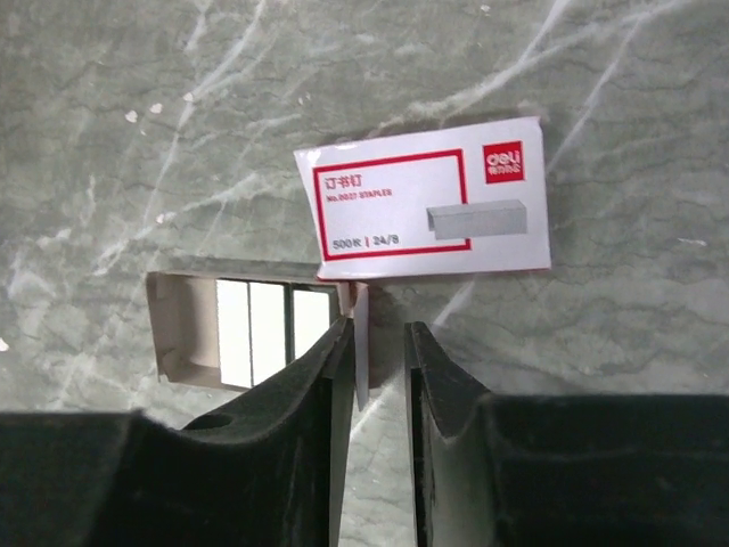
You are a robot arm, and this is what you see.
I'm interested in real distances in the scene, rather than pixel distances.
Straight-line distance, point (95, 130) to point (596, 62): 6 in.
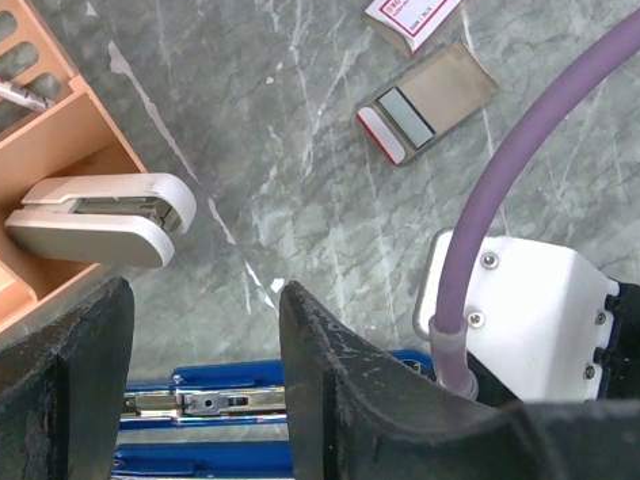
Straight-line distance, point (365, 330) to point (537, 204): 5 in.
